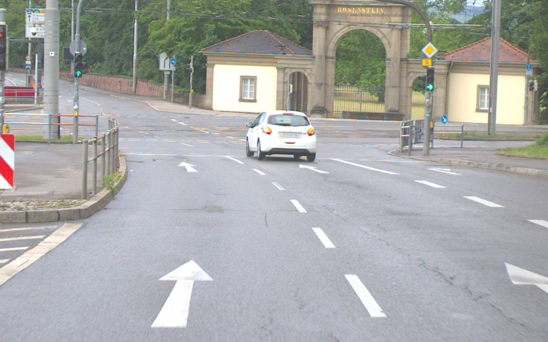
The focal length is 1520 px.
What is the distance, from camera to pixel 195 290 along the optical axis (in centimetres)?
1331

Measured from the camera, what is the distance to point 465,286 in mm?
14081

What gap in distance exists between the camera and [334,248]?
17.6 metres

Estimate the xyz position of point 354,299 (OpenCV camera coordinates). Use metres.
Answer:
(0.68, 1.07, 12.75)

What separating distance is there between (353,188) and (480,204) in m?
4.65

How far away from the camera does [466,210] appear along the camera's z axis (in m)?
24.7

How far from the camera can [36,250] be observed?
17.0 m

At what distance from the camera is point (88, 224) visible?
67.4ft

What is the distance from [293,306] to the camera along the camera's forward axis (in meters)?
12.2

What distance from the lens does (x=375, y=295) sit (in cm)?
1304

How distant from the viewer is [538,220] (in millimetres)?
22581

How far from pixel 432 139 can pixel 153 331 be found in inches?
1924

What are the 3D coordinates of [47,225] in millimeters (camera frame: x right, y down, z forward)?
(-3042, 723, 20345)

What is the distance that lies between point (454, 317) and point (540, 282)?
269 centimetres

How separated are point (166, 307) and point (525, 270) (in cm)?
470

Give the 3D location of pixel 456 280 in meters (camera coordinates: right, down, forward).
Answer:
(1.72, 1.03, 14.33)
